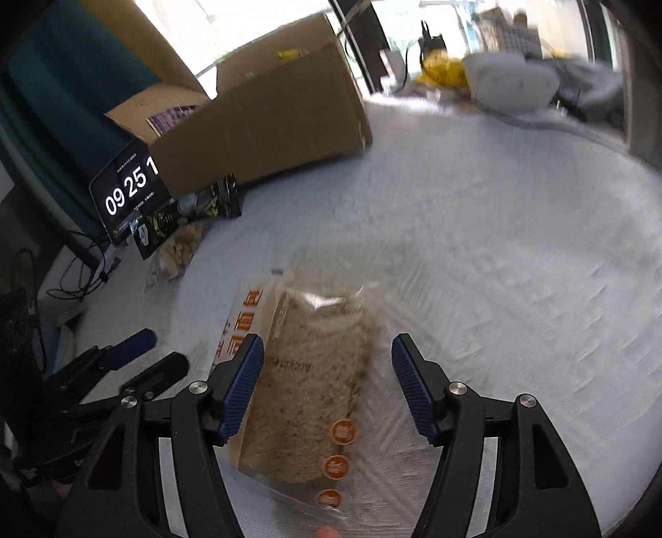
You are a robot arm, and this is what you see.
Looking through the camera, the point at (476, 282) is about 12.5 cm away.
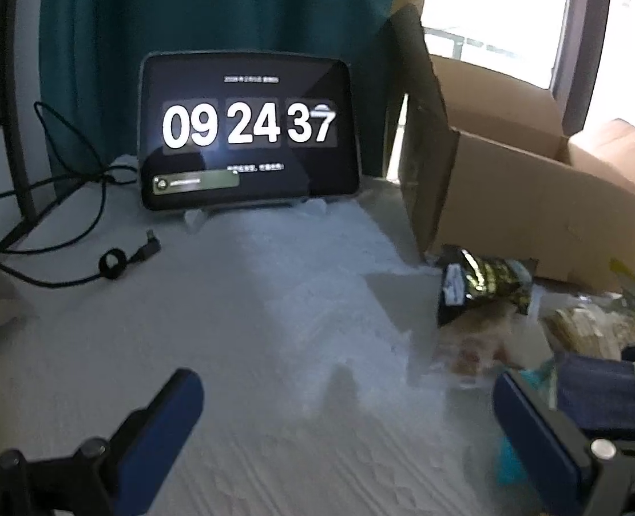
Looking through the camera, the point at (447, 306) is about 21.1 cm away.
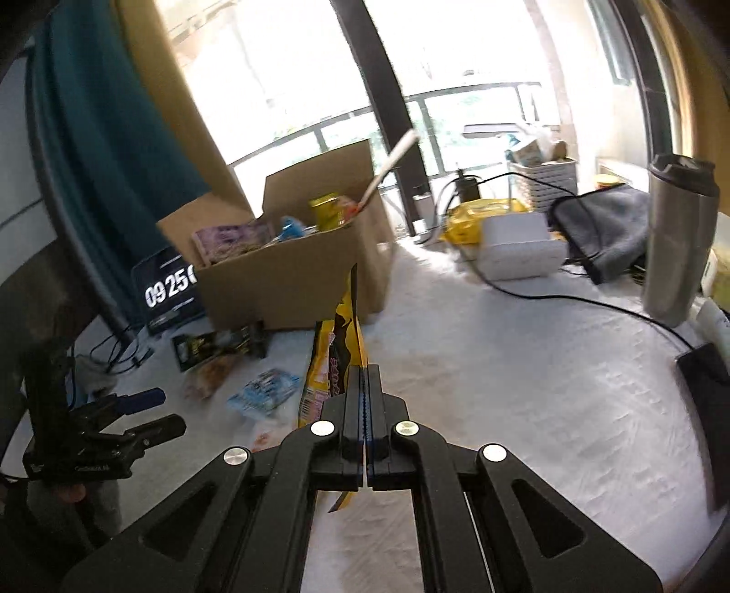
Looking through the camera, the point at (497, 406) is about 20.0 cm away.
